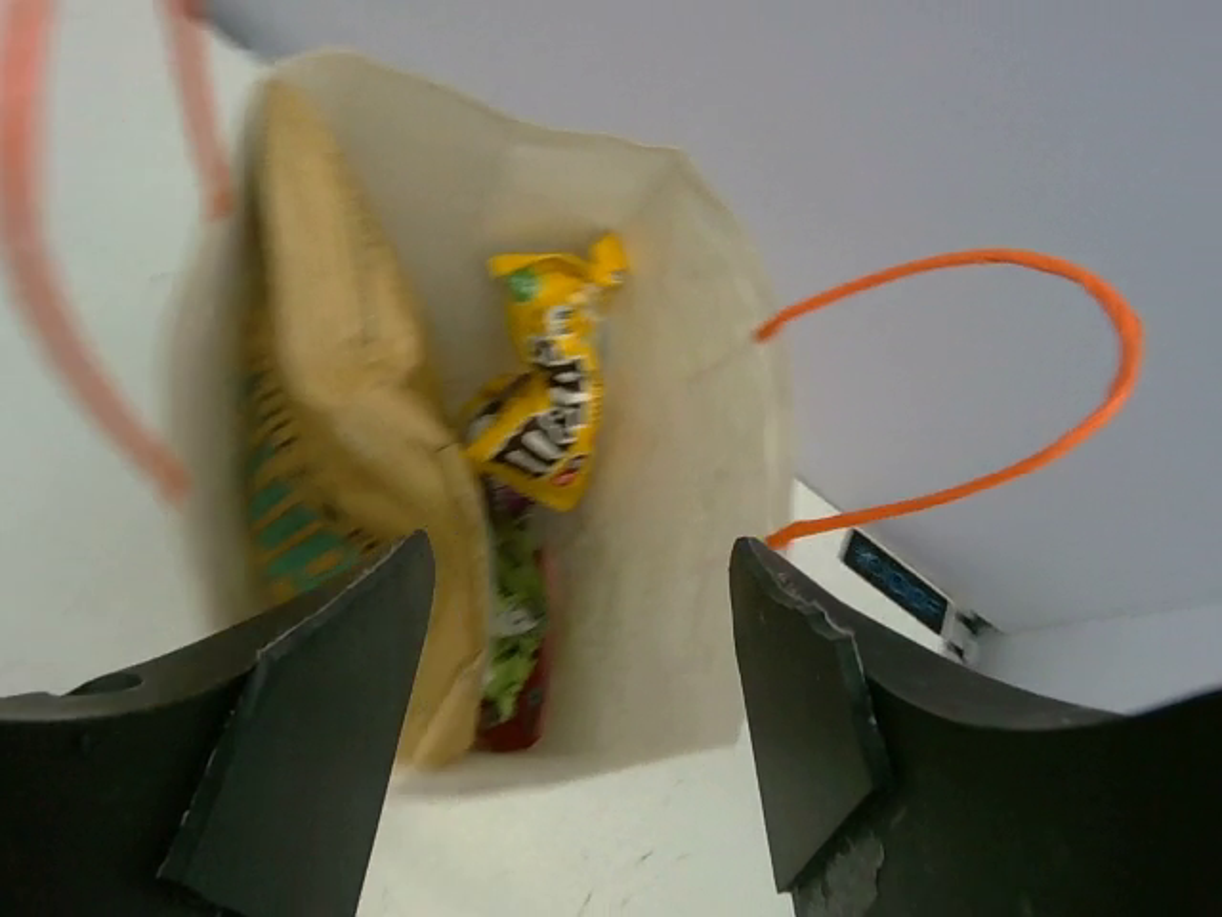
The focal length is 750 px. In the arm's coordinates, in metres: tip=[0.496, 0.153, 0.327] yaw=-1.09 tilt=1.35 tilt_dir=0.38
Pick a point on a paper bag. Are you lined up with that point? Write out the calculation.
Paper bag: at (669, 383)
Where the gripper would land if it went straight down: (481, 629)
Offset right in the picture ≈ 0.071 m
Offset up in the picture ≈ 0.107 m
Picture right, in the arm's axes = (cos(yaw), sin(yaw)) = (cos(-1.09), sin(-1.09)) = (0.462, -0.887)
Picture up, in the arm's axes = (-sin(yaw), cos(yaw)) = (0.887, 0.462)
Move = offset right × picture right + offset up × picture up = 0.071 × (0.462, -0.887) + 0.107 × (0.887, 0.462) = (0.128, -0.014) m
Target = tip + move = (0.496, 0.153) + (0.128, -0.014) = (0.624, 0.139) m
Length of the move = √(0.128² + (-0.014)²) = 0.129 m
Lined up (within 0.02 m)? 0.129 ≥ 0.02, so no
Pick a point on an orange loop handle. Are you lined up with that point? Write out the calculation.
Orange loop handle: at (1068, 363)
Where the gripper would land if it went straight down: (481, 629)
Offset right in the picture ≈ 0.319 m
Offset up in the picture ≈ 0.181 m
Picture right, in the arm's axes = (cos(yaw), sin(yaw)) = (cos(-1.09), sin(-1.09)) = (0.462, -0.887)
Picture up, in the arm's axes = (-sin(yaw), cos(yaw)) = (0.887, 0.462)
Move = offset right × picture right + offset up × picture up = 0.319 × (0.462, -0.887) + 0.181 × (0.887, 0.462) = (0.308, -0.199) m
Target = tip + move = (0.496, 0.153) + (0.308, -0.199) = (0.804, -0.046) m
Length of the move = √(0.308² + (-0.199)²) = 0.367 m
Lined up (within 0.02 m)? 0.367 ≥ 0.02, so no
